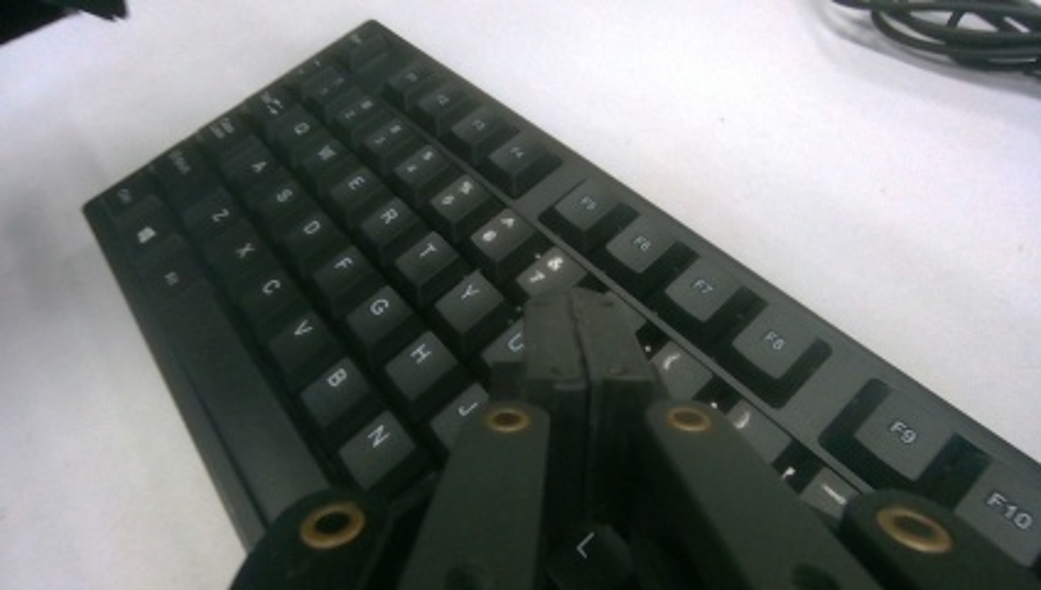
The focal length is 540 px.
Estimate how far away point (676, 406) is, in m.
0.072
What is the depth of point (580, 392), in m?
0.076
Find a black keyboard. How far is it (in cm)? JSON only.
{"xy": [337, 239], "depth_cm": 14.7}
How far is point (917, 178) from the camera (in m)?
0.156
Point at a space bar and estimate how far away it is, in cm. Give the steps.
Location: (266, 448)
Edges: (208, 416), (267, 385)
Size in the image = √((267 − 208)² + (416 − 385)²) = 67 px
Actual size ≈ 1.6 cm
Distance = focal length × actual size ÷ size in the image = 540 × 1.6 ÷ 67 = 12.9 cm
